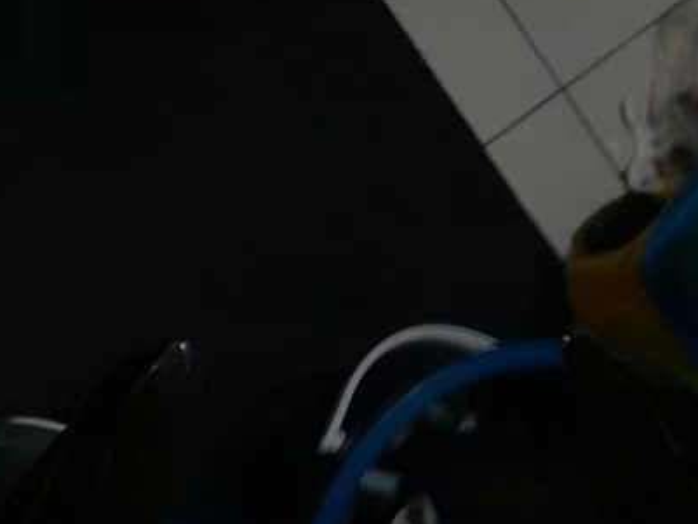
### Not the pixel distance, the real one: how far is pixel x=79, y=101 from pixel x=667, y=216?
466 mm

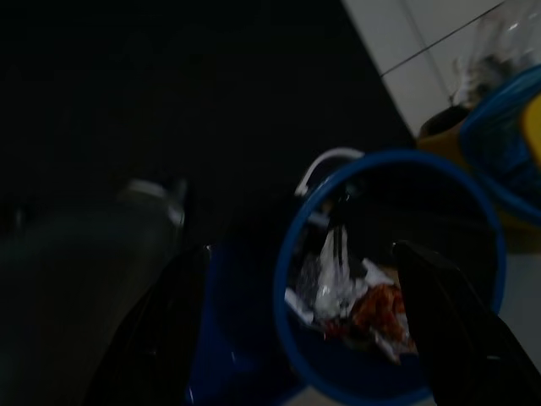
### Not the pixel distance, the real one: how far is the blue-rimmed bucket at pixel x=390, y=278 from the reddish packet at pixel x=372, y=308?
40 mm

